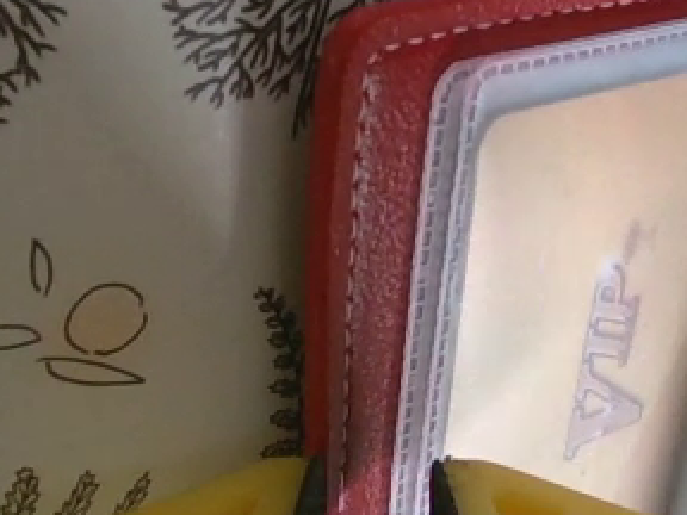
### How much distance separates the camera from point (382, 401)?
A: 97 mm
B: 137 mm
A

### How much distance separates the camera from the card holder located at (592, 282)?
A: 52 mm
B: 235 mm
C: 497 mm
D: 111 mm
D

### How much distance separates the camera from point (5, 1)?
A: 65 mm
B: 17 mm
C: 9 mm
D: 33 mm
A

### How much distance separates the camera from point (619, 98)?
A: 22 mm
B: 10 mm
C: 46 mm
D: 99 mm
D

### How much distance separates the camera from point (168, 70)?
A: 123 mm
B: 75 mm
B

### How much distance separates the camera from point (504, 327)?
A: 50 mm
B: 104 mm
B

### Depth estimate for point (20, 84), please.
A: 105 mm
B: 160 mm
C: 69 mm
C

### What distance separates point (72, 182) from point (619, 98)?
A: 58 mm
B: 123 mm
A

